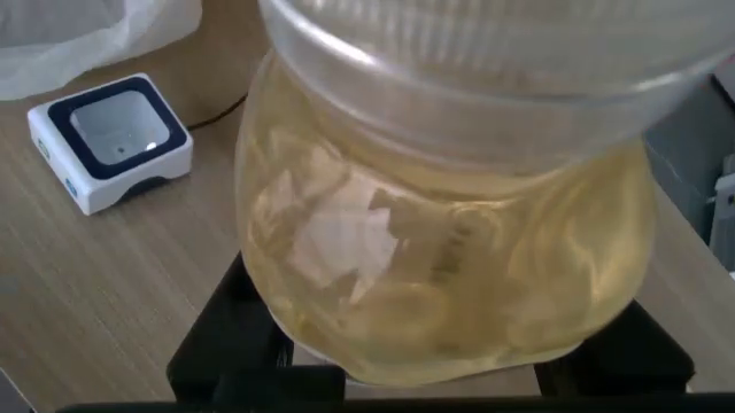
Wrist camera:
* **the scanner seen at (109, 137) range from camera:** 345mm.
